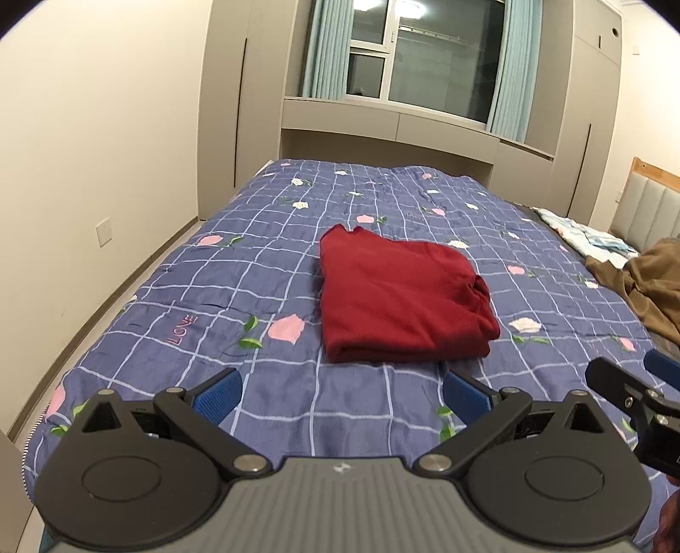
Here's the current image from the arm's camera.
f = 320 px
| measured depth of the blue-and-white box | Blue-and-white box not visible. |
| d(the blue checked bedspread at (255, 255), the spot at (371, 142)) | 5.2 feet. |
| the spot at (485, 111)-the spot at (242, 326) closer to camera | The spot at (242, 326). |
